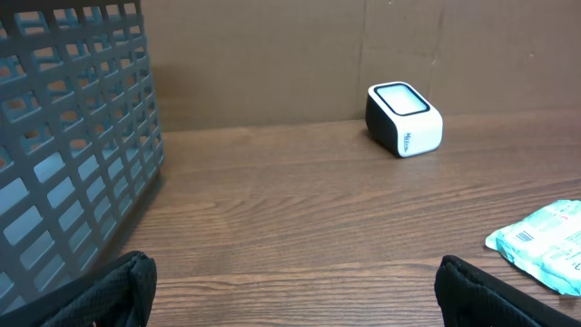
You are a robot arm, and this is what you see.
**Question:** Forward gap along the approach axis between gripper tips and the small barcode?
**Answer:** 16.4cm.

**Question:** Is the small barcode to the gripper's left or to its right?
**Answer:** Right.

